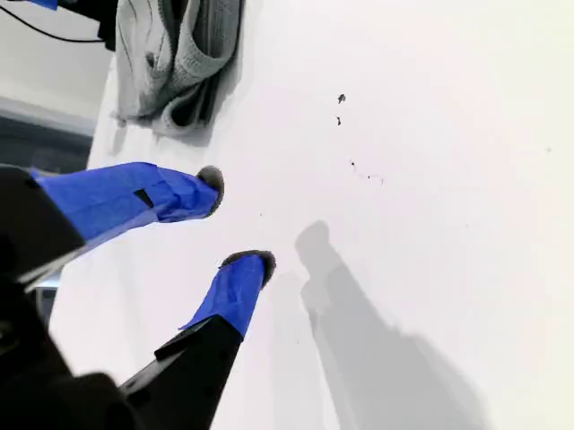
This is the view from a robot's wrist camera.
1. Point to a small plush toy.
Not found
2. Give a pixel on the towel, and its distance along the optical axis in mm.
(x=180, y=54), 214 millimeters
